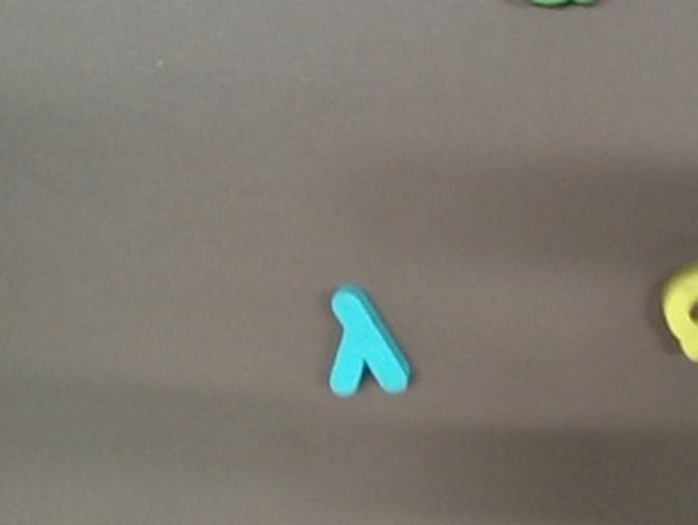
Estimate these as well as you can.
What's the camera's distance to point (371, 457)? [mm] 284 millimetres.
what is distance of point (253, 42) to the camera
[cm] 25.4 centimetres.
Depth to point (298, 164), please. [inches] 10.3 inches.
